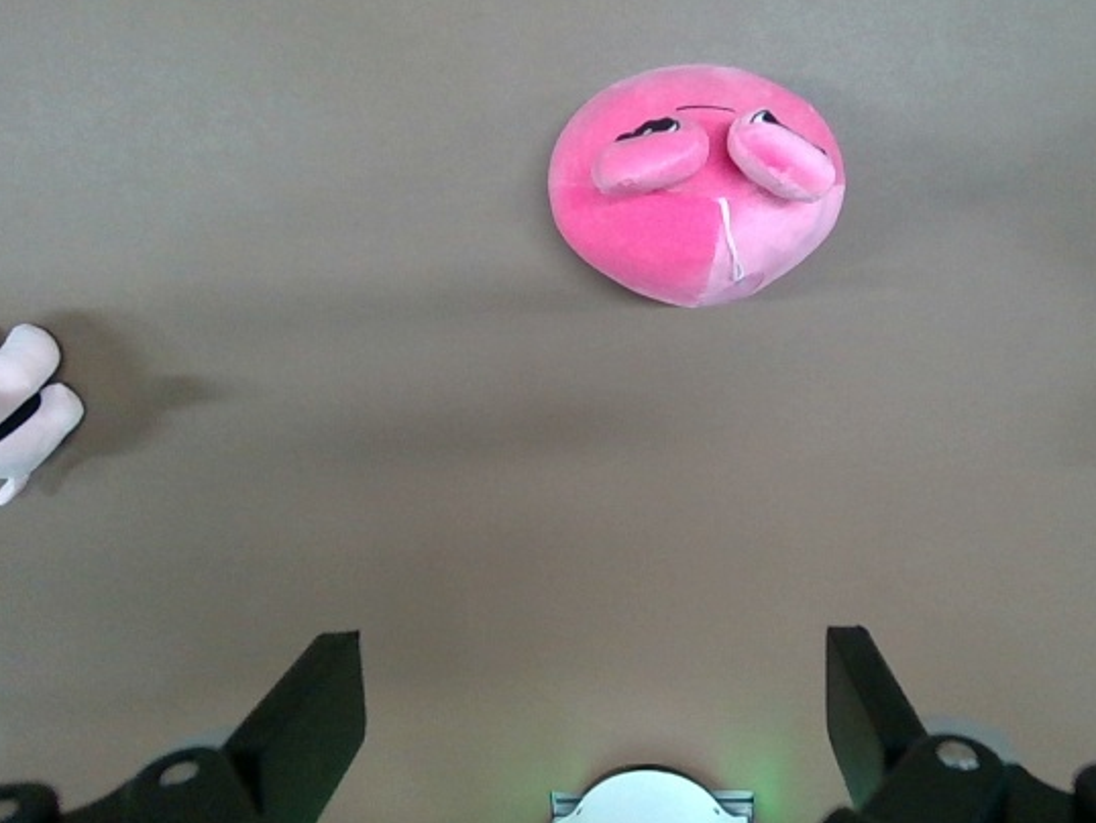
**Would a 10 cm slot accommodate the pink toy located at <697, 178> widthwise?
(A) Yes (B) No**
B

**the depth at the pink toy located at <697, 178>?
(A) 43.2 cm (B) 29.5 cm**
A

